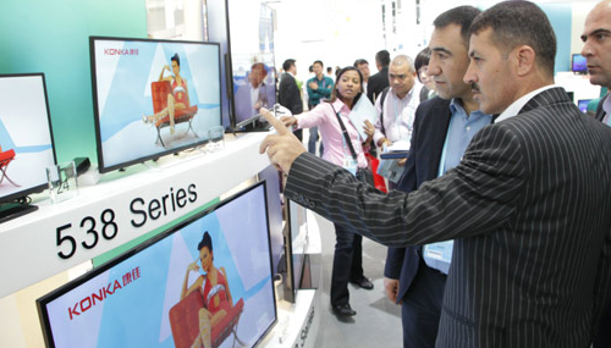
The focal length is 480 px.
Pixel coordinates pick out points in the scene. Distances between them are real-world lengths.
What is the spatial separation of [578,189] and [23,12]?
5.13ft

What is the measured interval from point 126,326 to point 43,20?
951 mm

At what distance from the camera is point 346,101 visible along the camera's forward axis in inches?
146

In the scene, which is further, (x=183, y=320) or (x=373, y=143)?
(x=373, y=143)

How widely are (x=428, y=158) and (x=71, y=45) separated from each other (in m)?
1.30

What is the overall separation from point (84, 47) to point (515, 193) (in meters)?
1.43

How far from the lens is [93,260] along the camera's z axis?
5.49ft

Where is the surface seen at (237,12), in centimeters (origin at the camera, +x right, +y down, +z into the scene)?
(-33, -80, 237)

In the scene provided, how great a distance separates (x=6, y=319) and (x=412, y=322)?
1.36 metres

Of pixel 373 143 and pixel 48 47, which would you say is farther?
pixel 373 143

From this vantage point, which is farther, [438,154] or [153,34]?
[153,34]

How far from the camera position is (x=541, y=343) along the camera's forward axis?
1099 mm

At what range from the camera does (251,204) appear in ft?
6.45

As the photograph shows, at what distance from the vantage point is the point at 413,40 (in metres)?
9.25

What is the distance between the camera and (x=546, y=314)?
1096mm

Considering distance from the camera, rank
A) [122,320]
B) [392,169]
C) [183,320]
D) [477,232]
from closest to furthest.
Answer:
[477,232]
[122,320]
[183,320]
[392,169]

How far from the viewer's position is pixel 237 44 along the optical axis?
236 cm

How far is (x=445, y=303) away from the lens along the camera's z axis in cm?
126

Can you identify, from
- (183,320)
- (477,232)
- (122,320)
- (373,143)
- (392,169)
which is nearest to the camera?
(477,232)

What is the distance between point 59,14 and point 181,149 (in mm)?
608

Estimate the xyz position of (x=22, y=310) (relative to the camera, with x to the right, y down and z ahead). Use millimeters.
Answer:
(-825, 400, 1420)

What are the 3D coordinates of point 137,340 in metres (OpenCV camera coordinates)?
(-0.46, 0.45, 1.32)

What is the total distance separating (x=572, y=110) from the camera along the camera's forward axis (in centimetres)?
111
